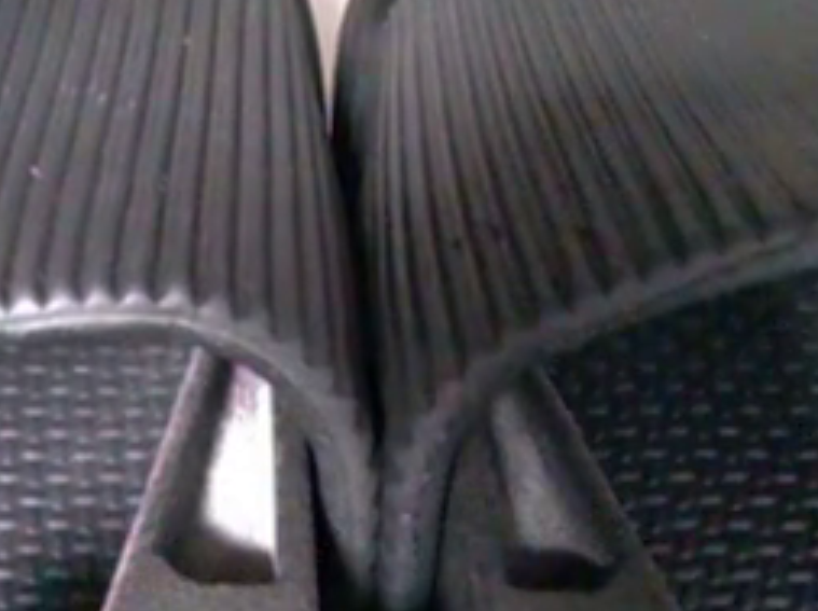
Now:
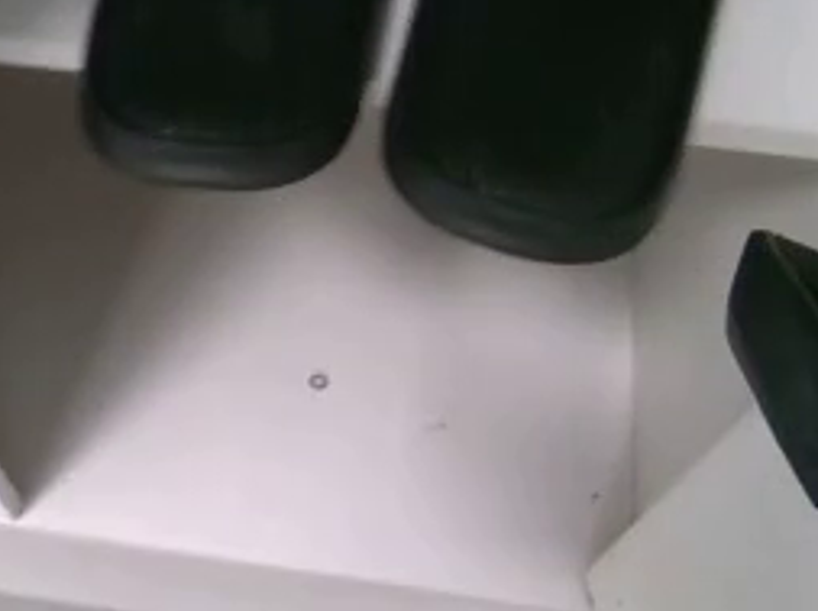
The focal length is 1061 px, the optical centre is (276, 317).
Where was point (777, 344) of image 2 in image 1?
on the gripper
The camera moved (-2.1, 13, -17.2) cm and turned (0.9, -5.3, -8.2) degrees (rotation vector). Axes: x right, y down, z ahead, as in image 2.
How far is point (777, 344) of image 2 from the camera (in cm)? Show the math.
Same point in image 1: it moves with the camera, so can't triangulate
Estimated depth: about 11.6 cm
